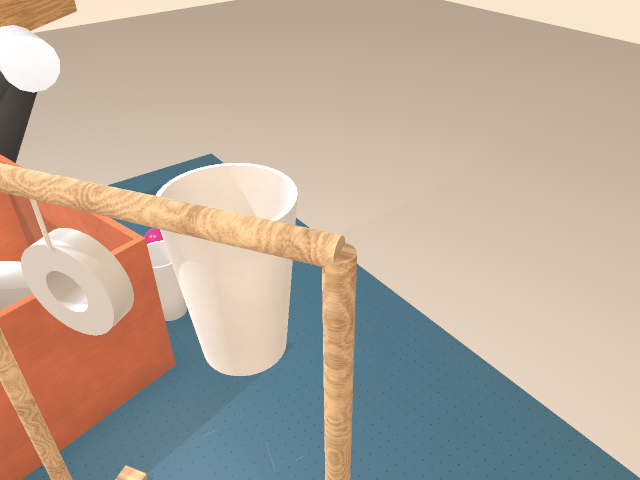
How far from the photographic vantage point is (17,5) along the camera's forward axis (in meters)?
4.583

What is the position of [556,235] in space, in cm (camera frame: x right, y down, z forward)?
(91.4, -1.7, 213.0)

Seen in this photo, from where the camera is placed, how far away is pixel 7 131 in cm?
92.3

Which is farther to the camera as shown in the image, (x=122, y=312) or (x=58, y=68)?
(x=58, y=68)

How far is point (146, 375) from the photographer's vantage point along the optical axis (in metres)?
0.748

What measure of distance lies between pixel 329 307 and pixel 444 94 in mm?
3348

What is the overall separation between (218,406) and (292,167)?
1.979 meters

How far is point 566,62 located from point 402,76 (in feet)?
3.937

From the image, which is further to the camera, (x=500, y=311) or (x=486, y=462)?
(x=500, y=311)

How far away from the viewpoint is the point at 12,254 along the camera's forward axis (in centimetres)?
92.9

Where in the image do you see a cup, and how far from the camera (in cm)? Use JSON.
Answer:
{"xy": [232, 277], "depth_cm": 28.8}

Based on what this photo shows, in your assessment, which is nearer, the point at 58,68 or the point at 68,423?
the point at 68,423

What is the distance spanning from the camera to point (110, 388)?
70.4 centimetres

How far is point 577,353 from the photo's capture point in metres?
1.631

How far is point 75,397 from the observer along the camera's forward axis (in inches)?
26.15

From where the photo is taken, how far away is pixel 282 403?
28.70 inches

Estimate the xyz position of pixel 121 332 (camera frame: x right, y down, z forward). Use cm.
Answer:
(-24.6, 11.5, 68.5)

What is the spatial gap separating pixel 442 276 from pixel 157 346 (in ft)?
4.450
